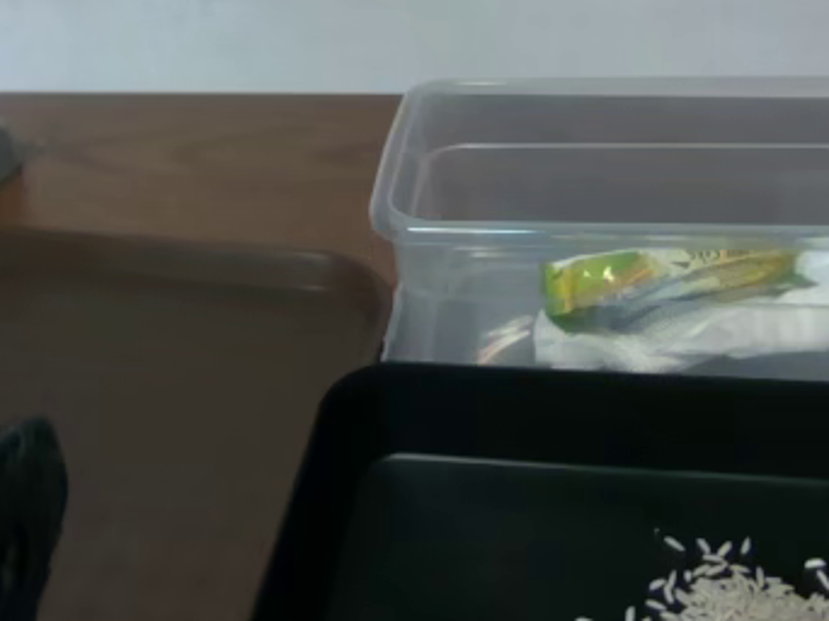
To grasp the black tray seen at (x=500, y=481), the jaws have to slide right.
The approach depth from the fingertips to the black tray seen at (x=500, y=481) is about sixteen centimetres.
